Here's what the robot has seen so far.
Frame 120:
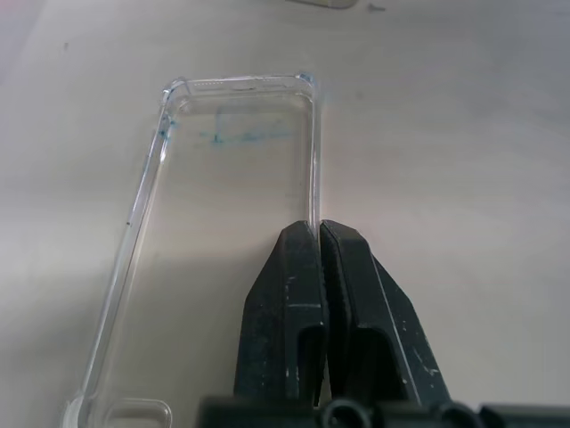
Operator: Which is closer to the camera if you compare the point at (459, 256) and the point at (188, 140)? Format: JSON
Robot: {"value": "point at (459, 256)"}
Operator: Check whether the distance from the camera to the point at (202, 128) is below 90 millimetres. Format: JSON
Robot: {"value": false}
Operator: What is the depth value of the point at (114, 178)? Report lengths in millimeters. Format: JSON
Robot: {"value_mm": 120}
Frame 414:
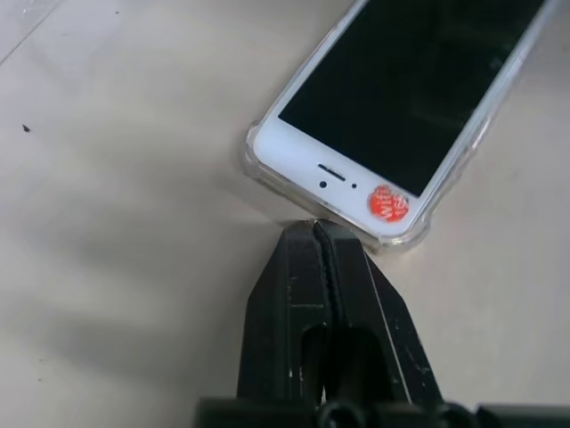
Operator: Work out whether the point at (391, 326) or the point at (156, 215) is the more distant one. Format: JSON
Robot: {"value": "point at (156, 215)"}
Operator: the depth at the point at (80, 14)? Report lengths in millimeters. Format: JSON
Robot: {"value_mm": 138}
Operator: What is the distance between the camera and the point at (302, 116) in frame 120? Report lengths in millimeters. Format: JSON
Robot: {"value_mm": 125}
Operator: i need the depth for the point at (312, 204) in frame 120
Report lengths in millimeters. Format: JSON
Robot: {"value_mm": 107}
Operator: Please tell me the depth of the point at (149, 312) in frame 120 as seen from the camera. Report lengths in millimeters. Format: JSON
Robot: {"value_mm": 98}
